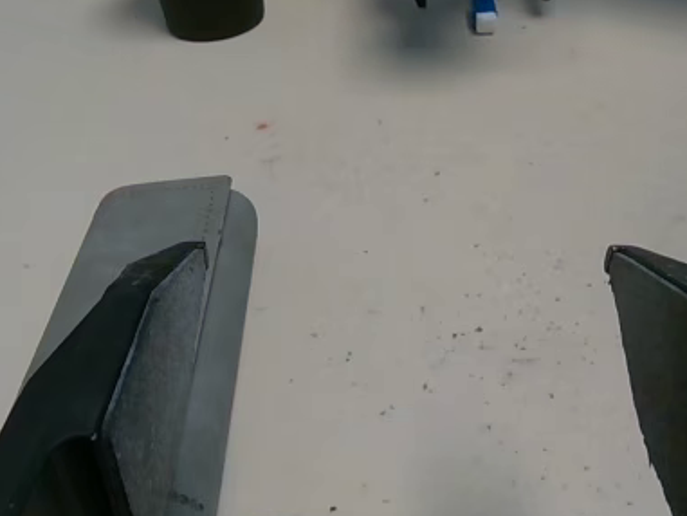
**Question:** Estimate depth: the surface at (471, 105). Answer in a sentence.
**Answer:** The photo places the surface at (471, 105) at a depth of 318 millimeters.

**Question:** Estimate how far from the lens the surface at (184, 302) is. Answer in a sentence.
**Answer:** The camera is separated from the surface at (184, 302) by 111 millimeters.

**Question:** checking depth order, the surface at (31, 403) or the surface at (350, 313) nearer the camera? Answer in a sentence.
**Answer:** In this photo, of the surface at (31, 403) and the surface at (350, 313), the one closer to the camera is the surface at (31, 403).

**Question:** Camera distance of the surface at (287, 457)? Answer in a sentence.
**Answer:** Relative to the camera, the surface at (287, 457) sits at a depth of 196 millimeters.

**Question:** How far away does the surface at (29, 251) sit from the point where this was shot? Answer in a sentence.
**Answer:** The distance between the lens and the surface at (29, 251) is 270 millimeters.

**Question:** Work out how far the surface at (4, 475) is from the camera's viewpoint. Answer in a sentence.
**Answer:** By my estimate, the surface at (4, 475) is 70 millimeters from the camera.

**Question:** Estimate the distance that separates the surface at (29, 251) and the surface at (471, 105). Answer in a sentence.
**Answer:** The distance separating the surface at (29, 251) and the surface at (471, 105) is roughly 196 millimeters.

